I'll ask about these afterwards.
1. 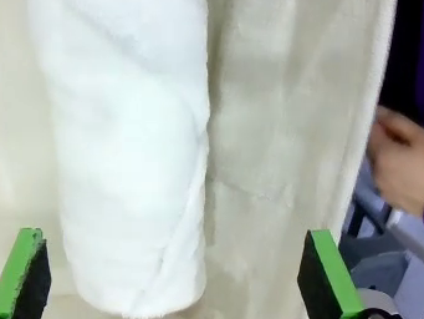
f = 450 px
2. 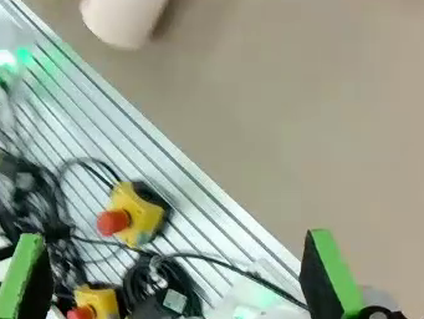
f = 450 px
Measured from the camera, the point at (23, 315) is 4.0 inches away.
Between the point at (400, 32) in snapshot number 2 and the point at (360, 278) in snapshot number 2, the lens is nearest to the point at (400, 32) in snapshot number 2.
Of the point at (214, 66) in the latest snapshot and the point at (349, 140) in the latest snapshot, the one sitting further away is the point at (214, 66) in the latest snapshot.
